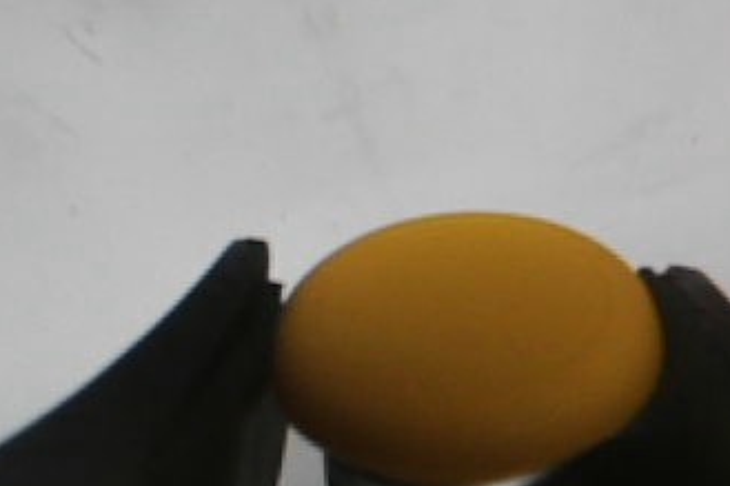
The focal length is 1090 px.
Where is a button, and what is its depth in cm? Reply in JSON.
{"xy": [471, 349], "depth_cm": 10.3}
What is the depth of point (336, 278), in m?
0.11
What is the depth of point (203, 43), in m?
0.27
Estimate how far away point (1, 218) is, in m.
0.25
